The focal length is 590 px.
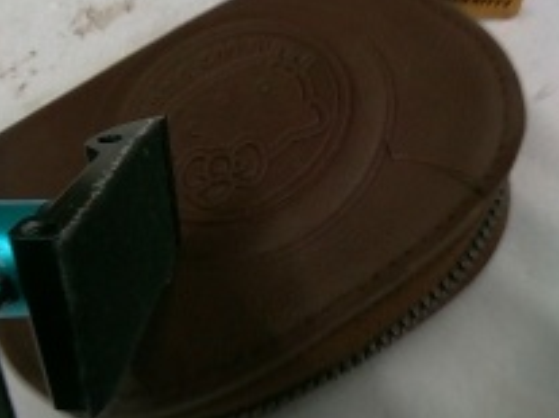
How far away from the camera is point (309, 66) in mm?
118

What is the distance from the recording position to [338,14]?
0.124 meters

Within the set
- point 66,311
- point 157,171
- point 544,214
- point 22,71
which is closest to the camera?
point 66,311

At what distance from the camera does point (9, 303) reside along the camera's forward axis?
7.3 cm

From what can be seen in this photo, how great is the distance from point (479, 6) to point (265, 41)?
0.193ft

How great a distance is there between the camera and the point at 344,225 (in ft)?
0.325

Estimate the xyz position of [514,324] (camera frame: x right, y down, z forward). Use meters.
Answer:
(0.044, 0.022, 0.108)

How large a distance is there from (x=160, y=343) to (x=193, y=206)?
25 mm

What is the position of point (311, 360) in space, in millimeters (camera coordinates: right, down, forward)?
(5, 24, 94)

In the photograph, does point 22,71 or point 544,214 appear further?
point 22,71

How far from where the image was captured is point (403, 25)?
11.7 centimetres

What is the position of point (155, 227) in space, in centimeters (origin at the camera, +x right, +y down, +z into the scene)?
(-1.8, 0.3, 9.1)

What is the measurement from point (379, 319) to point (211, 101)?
0.183 ft

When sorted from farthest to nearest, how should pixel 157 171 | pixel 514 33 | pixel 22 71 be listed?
pixel 22 71 > pixel 514 33 > pixel 157 171

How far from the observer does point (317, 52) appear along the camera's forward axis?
11.9 cm

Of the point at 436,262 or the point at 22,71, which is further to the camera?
the point at 22,71

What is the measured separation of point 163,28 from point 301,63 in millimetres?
74

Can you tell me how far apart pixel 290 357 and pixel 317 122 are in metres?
0.044

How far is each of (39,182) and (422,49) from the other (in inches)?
3.08

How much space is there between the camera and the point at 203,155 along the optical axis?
0.114m

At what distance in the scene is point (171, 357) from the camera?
0.097 metres

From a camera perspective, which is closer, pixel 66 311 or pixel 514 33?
pixel 66 311

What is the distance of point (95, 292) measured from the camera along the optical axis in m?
0.074
